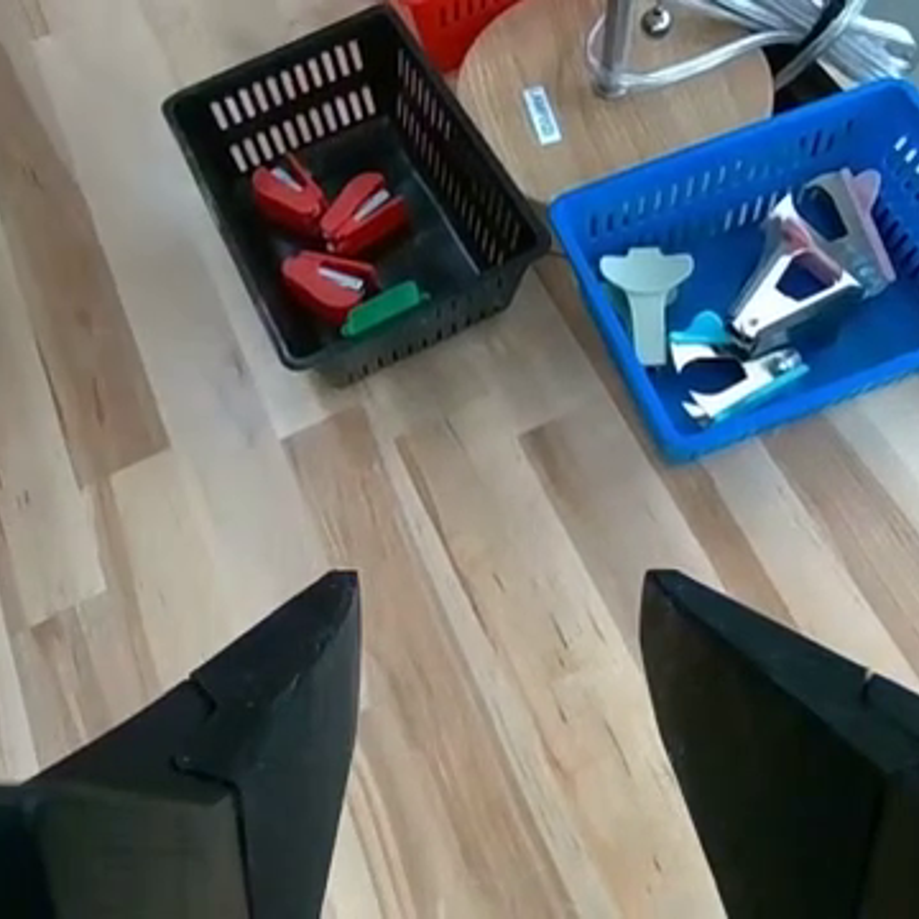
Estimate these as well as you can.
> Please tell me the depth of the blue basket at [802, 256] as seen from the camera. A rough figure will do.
Roughly 34 centimeters.
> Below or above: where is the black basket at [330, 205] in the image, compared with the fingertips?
Above.
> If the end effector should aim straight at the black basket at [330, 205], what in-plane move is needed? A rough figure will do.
Left: 6 centimeters; up: 3 centimeters.
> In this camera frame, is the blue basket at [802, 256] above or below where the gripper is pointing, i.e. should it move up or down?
Up.
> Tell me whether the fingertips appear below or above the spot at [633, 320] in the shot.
Below.
